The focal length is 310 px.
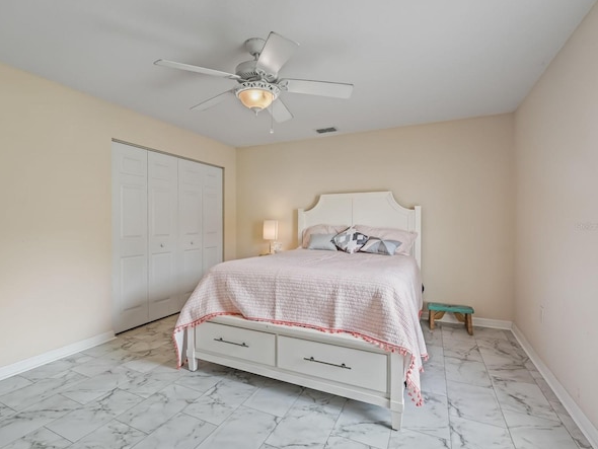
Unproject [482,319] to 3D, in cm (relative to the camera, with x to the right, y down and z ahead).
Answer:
(205, 106, 348)

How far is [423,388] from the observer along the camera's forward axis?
2154 millimetres

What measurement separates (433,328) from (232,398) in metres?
2.34

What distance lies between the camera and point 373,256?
309 centimetres

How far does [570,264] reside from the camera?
6.47 feet

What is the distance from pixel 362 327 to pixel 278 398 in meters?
0.76

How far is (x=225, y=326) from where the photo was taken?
2230 millimetres

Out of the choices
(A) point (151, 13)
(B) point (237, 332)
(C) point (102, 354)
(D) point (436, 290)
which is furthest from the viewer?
(D) point (436, 290)

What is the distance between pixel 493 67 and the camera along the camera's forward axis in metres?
2.40

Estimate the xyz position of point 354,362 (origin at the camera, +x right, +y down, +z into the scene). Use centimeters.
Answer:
(33, 82, 184)

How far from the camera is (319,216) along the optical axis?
4167mm

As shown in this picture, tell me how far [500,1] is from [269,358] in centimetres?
251

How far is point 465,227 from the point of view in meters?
3.57

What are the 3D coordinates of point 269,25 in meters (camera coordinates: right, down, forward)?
(-0.18, -1.20, 1.85)

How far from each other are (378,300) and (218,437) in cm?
115

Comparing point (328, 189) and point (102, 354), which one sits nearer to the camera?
point (102, 354)

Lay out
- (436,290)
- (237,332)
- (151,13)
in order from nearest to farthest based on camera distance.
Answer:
(151,13)
(237,332)
(436,290)

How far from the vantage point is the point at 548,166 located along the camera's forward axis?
7.65 ft

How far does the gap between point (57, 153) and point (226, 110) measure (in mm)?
1588

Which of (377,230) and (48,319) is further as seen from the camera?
(377,230)

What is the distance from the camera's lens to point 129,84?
262 centimetres

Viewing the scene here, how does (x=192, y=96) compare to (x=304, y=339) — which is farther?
(x=192, y=96)

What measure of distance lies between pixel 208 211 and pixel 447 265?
10.4 ft
